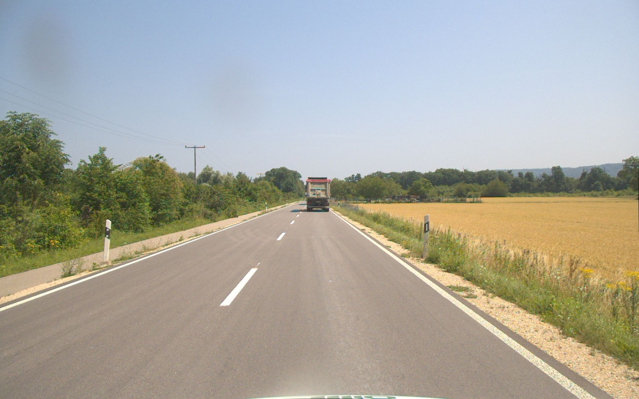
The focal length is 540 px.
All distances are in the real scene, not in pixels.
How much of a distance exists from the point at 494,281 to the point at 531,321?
283 centimetres

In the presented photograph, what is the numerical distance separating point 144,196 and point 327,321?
24336 mm

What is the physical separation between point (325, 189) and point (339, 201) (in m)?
7.14

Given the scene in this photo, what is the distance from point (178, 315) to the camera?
7.16 m

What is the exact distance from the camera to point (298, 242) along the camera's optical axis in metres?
18.7

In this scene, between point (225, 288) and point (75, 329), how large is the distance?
2.90 m

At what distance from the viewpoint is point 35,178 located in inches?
994

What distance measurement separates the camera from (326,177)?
220 ft

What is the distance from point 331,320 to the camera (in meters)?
6.86

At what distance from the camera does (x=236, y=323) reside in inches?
259

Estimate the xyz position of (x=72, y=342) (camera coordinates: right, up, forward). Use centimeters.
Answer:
(-280, -155, 596)

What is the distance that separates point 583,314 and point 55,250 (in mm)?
16342

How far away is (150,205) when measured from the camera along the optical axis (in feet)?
103

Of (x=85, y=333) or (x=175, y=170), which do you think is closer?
(x=85, y=333)

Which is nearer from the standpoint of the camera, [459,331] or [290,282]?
[459,331]

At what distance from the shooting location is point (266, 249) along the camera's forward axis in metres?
15.9

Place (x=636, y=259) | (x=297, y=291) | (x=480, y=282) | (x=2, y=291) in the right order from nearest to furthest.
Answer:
(x=297, y=291)
(x=480, y=282)
(x=2, y=291)
(x=636, y=259)

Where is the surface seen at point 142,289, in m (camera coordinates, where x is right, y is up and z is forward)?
(-3.19, -1.56, 9.41)

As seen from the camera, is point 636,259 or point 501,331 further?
point 636,259

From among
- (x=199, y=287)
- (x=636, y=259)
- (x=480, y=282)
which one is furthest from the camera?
(x=636, y=259)

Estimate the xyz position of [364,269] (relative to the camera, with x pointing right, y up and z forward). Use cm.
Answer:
(86, -151, 1164)

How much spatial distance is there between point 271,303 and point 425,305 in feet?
7.40

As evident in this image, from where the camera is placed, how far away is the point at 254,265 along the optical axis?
486 inches
